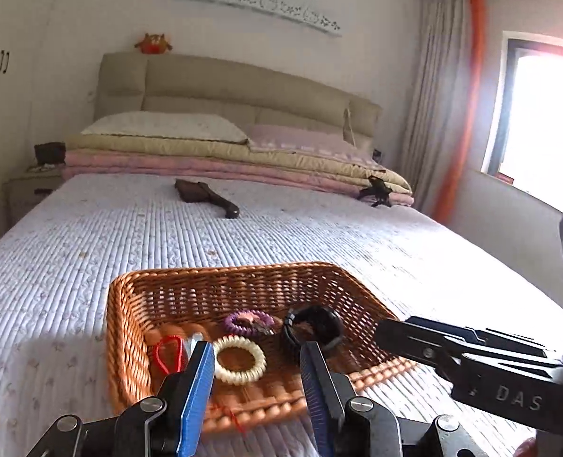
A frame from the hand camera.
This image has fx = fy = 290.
What distance is pixel (271,261) from the camera at?
52.0 centimetres
Estimate the camera's range to pixel (31,306).
25.1 centimetres
Pixel (256,166) is how far from pixel (31,306)?
104.7 centimetres
Guess how far pixel (256,166) is from the lens.
121.7 centimetres
Pixel (478,257) is how far from the camera?
98.7 centimetres
